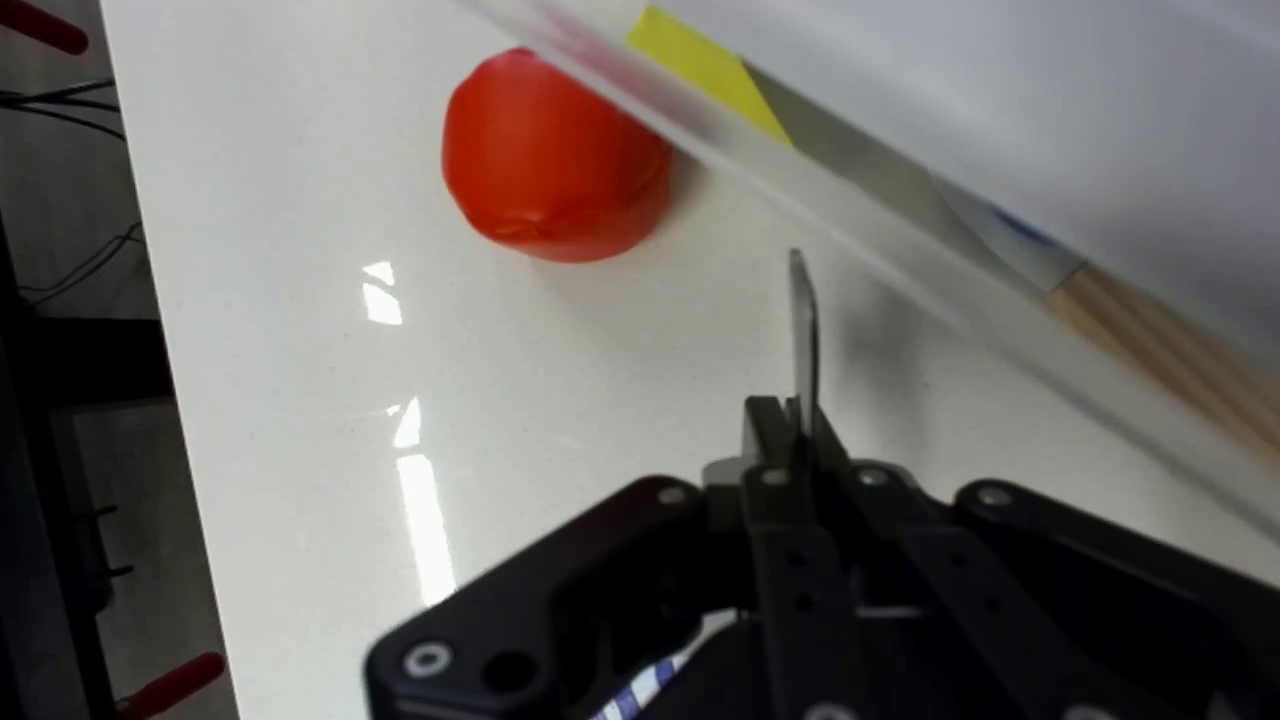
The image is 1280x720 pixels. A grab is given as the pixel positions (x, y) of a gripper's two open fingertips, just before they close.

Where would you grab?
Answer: [[561, 296], [579, 47]]

